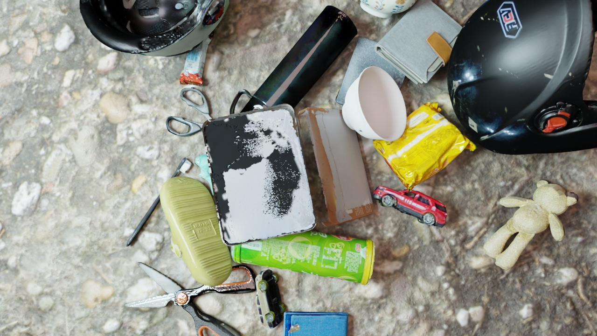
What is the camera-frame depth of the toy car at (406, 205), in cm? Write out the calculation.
Opposite edges: (375, 188), (446, 219)
Real size across the view ≈ 12.3 cm
Size in pixels = √((446 - 375)² + (219 - 188)²) = 77 px
Focal length ≈ 430 px
Depth = focal length · real size / size in pixels = 430 · 12.3 / 77 = 68.7 cm
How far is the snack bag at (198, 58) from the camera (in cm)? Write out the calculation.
Opposite edges: (211, 33), (199, 85)
Real size across the view ≈ 9.2 cm
Size in pixels = √((211 - 199)² + (85 - 33)²) = 53 px
Depth = focal length · real size / size in pixels = 430 · 9.2 / 53 = 74.6 cm
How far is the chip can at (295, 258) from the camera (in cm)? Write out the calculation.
Opposite edges: (231, 246), (372, 268)
Real size across the view ≈ 22.6 cm
Size in pixels = √((372 - 231)² + (268 - 246)²) = 143 px
Depth = focal length · real size / size in pixels = 430 · 22.6 / 143 = 68.0 cm
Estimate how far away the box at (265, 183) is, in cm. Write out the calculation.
Opposite edges: (245, 112), (270, 237)
Real size across the view ≈ 18.7 cm
Size in pixels = √((270 - 245)² + (237 - 112)²) = 127 px
Depth = focal length · real size / size in pixels = 430 · 18.7 / 127 = 63.3 cm
